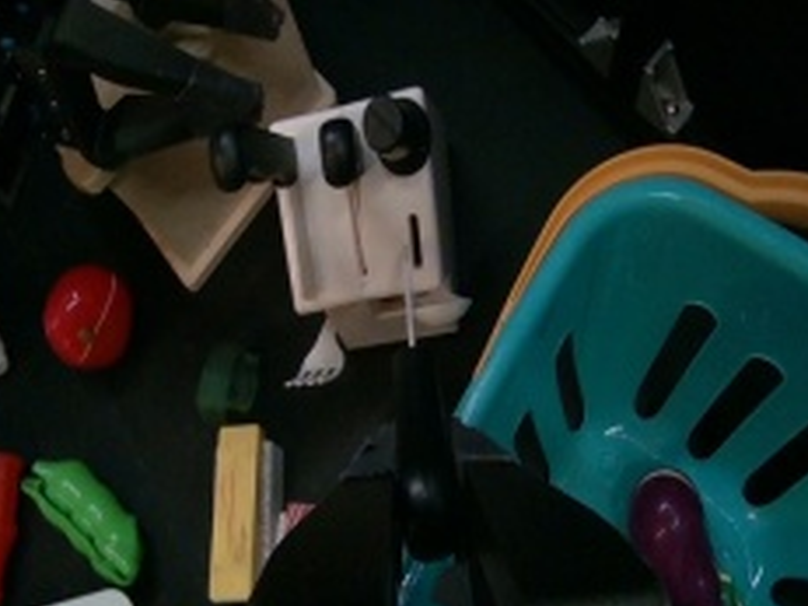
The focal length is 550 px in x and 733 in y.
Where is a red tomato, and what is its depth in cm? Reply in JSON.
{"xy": [89, 317], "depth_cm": 34.7}
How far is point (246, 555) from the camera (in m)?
0.300
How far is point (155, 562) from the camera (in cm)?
33.8
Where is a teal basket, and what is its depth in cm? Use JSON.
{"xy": [683, 394], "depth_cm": 27.6}
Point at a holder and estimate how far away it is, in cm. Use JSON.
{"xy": [362, 236], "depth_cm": 23.9}
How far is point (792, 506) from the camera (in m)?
0.266
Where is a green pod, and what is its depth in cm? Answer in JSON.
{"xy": [71, 516], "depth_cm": 33.7}
